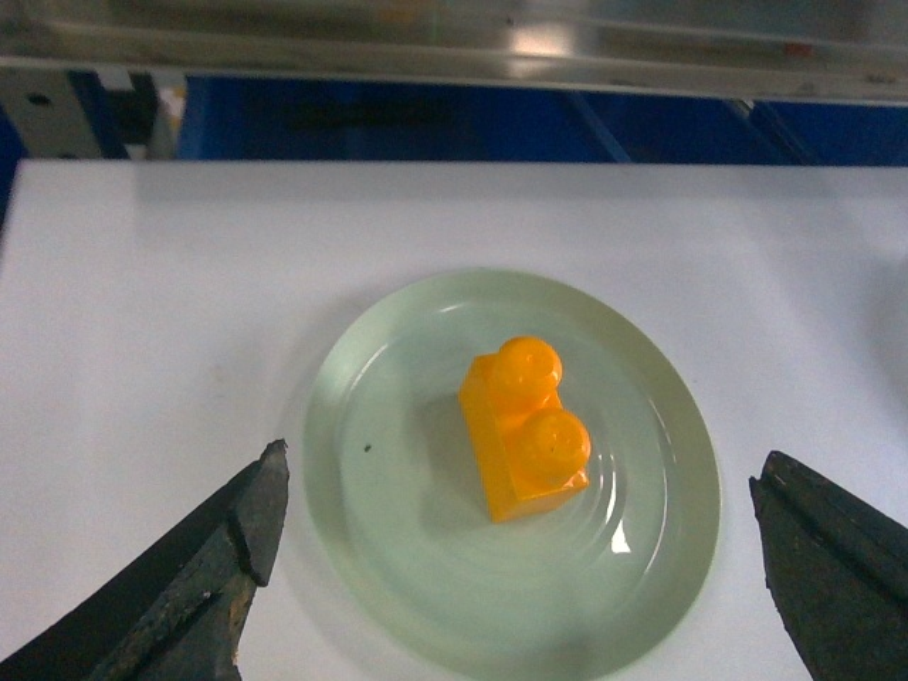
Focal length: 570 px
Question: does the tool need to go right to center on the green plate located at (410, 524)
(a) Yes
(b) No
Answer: (b)

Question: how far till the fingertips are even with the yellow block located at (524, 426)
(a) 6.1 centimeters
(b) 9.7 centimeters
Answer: (b)

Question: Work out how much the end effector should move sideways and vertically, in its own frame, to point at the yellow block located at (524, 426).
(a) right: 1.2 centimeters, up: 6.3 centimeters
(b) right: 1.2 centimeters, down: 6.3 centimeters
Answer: (b)

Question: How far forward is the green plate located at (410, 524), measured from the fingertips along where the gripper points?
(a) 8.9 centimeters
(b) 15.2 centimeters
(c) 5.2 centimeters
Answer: (a)

